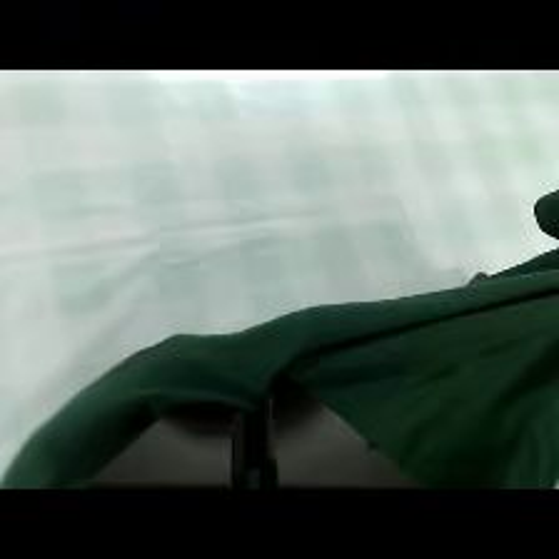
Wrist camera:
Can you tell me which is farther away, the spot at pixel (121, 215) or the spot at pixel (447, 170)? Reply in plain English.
The spot at pixel (447, 170) is more distant.

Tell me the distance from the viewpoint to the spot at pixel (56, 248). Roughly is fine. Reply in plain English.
439 millimeters.

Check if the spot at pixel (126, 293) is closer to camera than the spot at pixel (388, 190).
Yes

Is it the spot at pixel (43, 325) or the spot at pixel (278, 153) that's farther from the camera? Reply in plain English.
The spot at pixel (278, 153) is deeper.

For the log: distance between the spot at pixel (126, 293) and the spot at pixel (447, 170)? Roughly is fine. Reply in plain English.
About 350 millimeters, straight-line.

